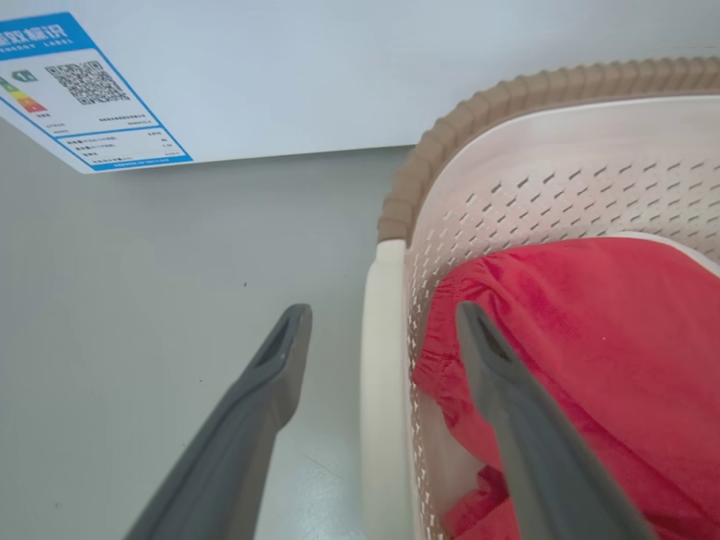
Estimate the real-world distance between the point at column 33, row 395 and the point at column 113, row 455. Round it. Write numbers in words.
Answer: seven centimetres
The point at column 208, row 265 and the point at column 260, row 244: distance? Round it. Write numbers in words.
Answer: four centimetres
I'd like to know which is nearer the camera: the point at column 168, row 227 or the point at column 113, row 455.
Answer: the point at column 113, row 455
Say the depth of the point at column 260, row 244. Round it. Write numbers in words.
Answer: twenty-five centimetres
